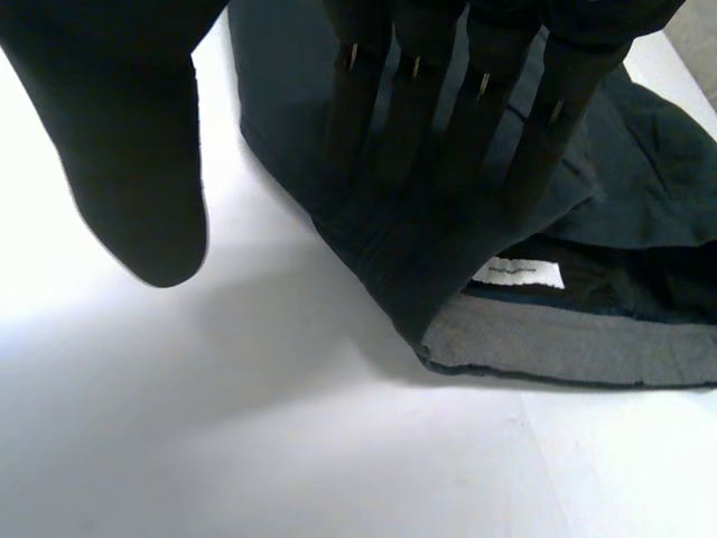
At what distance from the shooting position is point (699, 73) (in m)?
0.597

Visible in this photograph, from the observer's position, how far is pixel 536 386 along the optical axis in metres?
0.242

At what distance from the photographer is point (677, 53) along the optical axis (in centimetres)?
61.7

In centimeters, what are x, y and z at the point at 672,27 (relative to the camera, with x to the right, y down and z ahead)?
(45.1, -33.7, 62.0)

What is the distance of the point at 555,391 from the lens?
24.4 cm

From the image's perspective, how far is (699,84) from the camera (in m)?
0.597

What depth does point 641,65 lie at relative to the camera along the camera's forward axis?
52.7cm

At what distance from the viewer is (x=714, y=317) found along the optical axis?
11.49 inches

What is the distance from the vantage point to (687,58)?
607mm

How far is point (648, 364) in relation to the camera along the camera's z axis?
26.5 cm
